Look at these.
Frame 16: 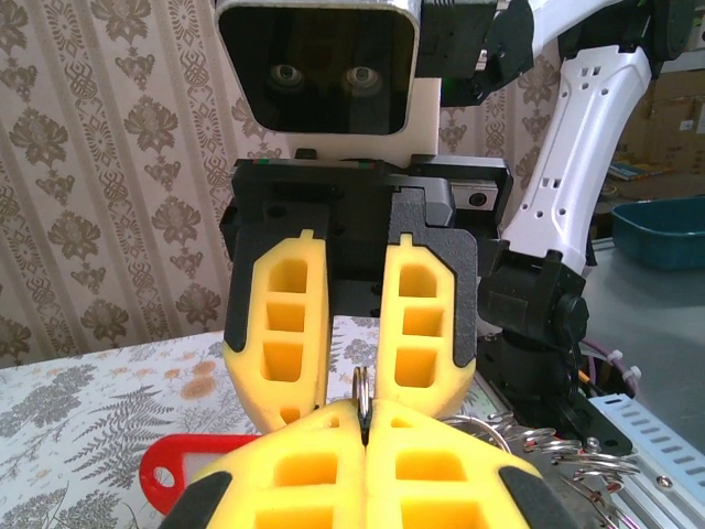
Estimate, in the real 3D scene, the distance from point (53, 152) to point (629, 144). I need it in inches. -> 61.4in
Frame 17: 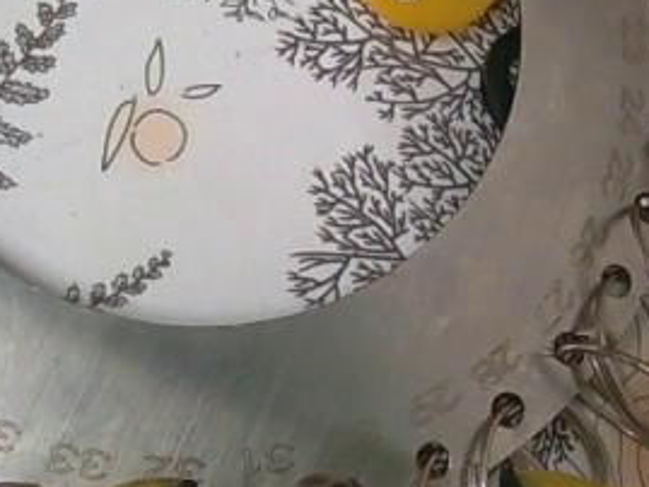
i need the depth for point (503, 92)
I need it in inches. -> 5.2in
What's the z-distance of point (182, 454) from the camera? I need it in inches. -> 4.5in
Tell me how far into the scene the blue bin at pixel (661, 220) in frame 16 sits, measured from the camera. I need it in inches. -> 28.9in
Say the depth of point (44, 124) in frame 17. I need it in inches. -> 4.7in
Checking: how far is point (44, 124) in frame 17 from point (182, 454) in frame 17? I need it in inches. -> 1.8in
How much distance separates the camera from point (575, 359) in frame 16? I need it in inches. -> 15.7in
